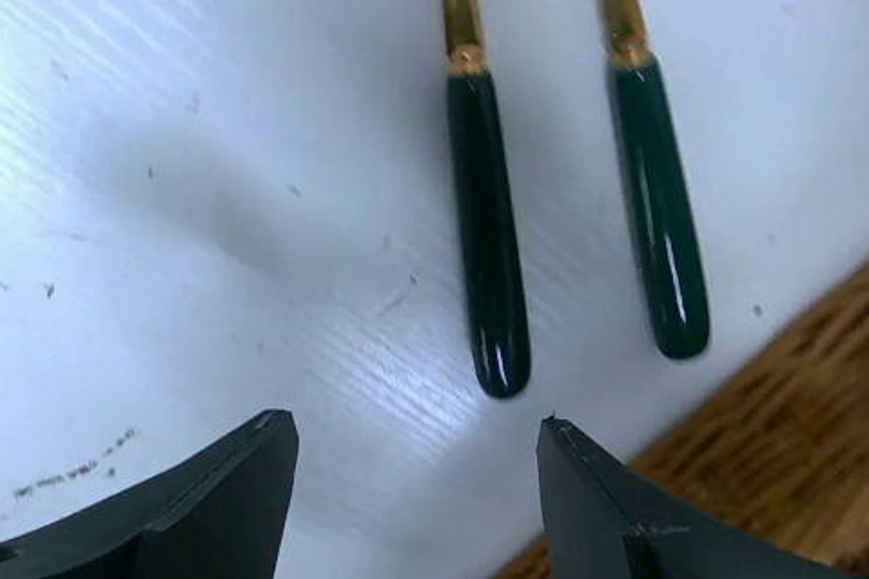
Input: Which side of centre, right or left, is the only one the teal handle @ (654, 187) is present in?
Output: right
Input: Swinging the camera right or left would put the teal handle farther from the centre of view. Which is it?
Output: left
